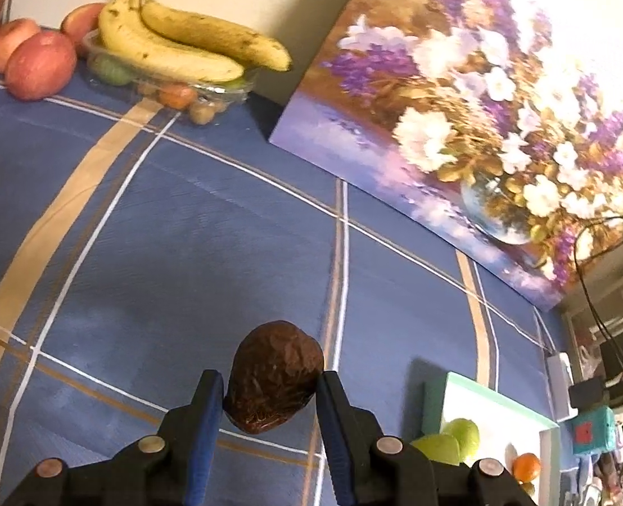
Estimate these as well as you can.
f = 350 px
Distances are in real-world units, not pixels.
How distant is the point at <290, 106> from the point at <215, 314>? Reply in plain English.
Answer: About 23.2cm apart.
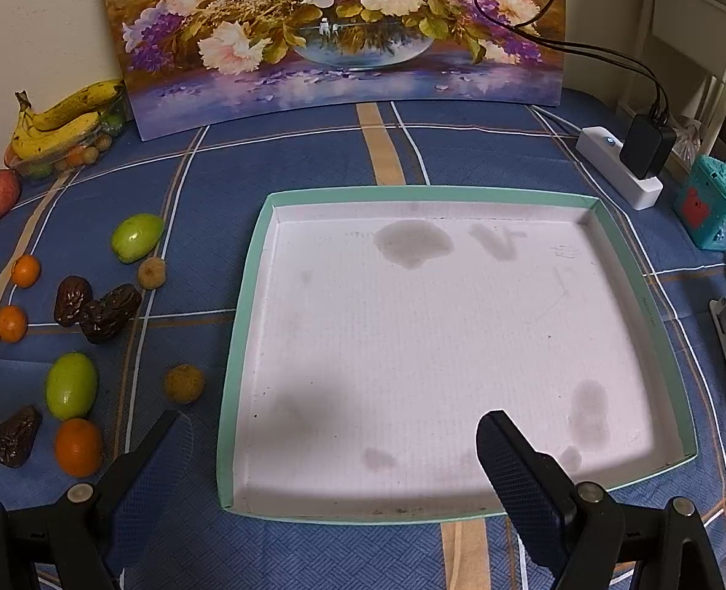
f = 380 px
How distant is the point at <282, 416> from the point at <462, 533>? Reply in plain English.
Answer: About 12.5cm apart.
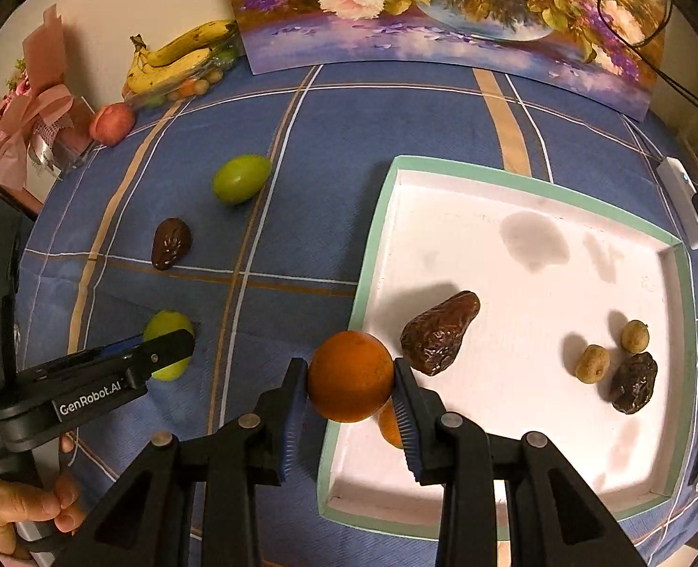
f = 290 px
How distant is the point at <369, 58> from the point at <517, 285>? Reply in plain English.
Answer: About 31.4cm apart.
